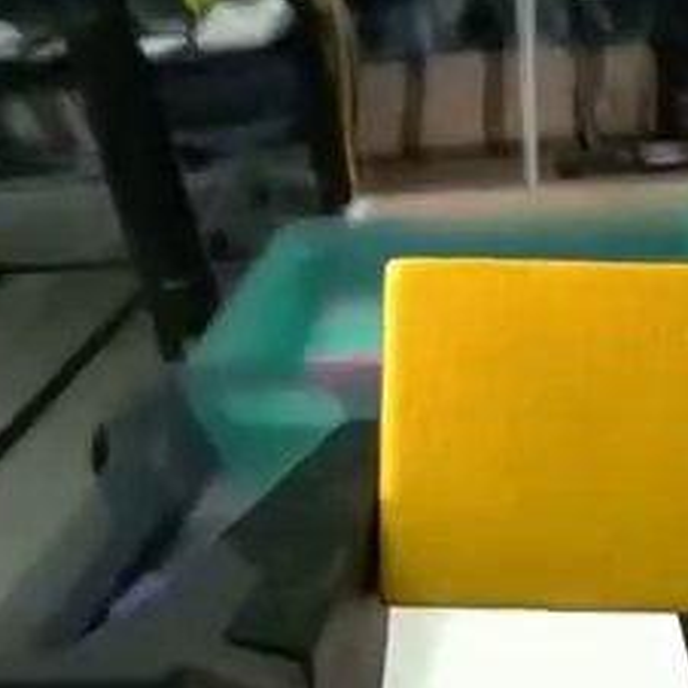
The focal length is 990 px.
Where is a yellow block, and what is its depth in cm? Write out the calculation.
Location: (552, 439)
Edge pixels: (551, 260), (551, 610)
Apparent size = 610 - 260 = 350 px
True size: about 3.1 cm
Distance from the camera = focal length * true size / apparent size = 990 * 3.1 / 350 = 8.8 cm
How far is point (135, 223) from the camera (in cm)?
173.2
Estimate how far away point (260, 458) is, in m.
0.456
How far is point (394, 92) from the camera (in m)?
3.190
